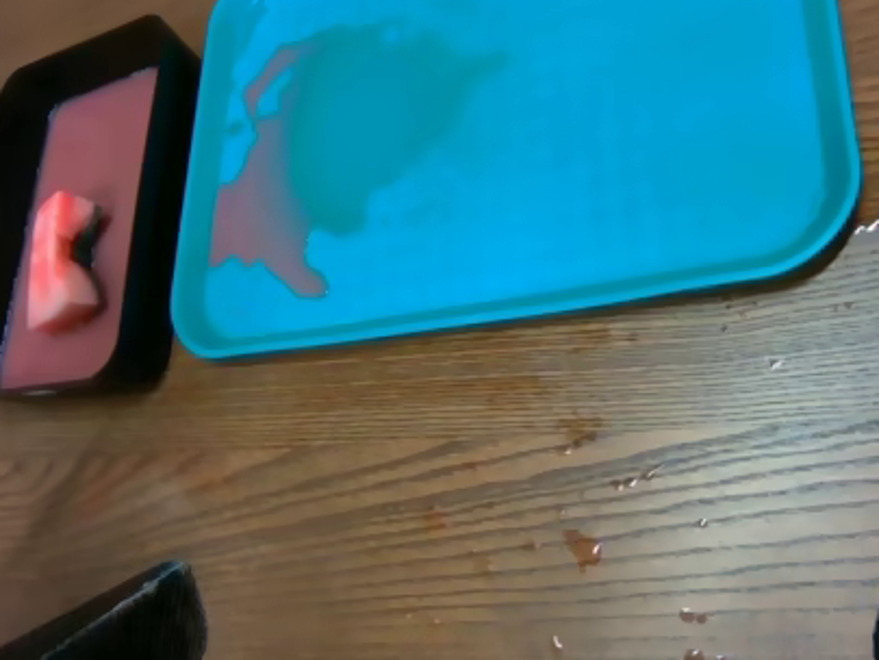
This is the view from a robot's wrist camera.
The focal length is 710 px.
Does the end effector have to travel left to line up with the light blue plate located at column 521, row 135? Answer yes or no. yes
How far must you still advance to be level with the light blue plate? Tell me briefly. Looks like 13.1 inches.
